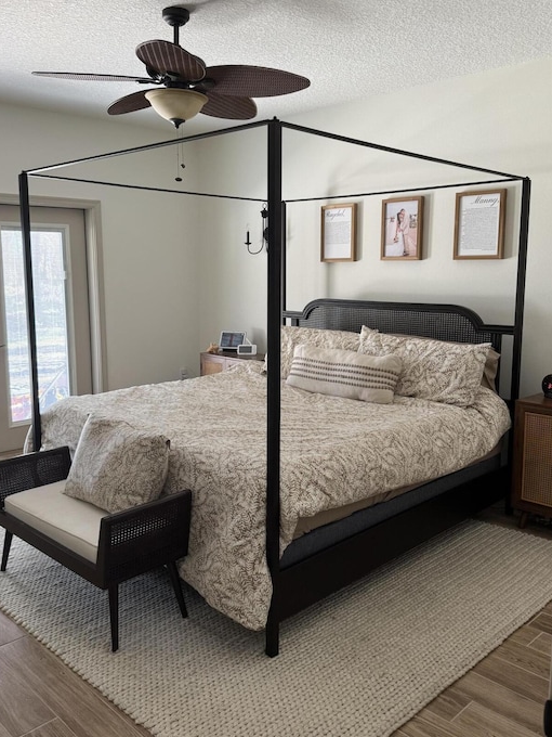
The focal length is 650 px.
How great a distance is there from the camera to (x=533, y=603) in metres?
2.98

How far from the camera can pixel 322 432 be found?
10.6 ft

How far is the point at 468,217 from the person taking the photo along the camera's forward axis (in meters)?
4.28

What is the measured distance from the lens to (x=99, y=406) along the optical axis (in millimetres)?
3679

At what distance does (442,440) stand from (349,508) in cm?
79

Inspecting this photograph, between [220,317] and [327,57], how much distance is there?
288 centimetres

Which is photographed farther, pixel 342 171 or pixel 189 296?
pixel 189 296

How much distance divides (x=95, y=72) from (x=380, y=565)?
11.0ft

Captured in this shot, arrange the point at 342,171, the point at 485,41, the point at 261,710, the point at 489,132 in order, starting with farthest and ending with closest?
the point at 342,171, the point at 489,132, the point at 485,41, the point at 261,710

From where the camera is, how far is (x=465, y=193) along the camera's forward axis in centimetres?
427

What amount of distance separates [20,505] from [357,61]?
122 inches

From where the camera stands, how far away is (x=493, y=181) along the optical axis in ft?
13.1

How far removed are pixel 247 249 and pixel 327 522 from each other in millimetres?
3545

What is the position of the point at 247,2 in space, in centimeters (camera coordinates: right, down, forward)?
(-13, -169, 295)

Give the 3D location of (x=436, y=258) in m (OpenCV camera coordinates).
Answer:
(1.13, -0.77, 4.51)

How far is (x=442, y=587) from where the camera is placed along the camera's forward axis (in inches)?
122

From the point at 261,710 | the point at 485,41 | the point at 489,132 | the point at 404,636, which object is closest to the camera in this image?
the point at 261,710

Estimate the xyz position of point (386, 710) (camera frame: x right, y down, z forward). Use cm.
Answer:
(38, 118, 226)

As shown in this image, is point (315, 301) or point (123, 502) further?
point (315, 301)

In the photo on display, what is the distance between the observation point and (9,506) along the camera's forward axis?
3.15 meters

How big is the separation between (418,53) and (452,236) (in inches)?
48.2

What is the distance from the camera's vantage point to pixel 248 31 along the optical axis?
3351 millimetres

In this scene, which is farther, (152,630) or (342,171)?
(342,171)
